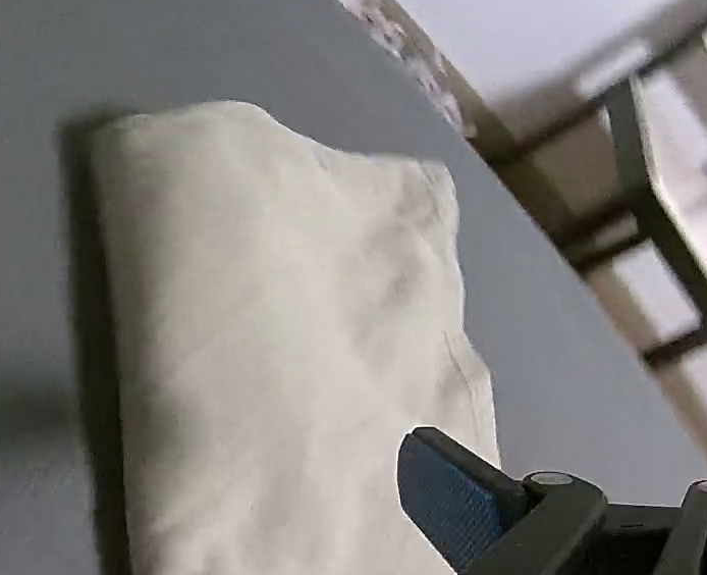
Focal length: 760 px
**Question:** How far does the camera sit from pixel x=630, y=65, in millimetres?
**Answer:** roughly 1489mm

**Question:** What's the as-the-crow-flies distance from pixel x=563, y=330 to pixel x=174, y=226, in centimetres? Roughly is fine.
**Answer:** roughly 28cm

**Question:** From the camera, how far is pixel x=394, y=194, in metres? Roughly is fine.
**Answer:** roughly 0.29m

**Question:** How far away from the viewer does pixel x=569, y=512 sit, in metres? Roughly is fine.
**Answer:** roughly 0.10m

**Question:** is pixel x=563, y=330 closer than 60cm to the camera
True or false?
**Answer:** true

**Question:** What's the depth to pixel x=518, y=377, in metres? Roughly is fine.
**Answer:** roughly 0.37m

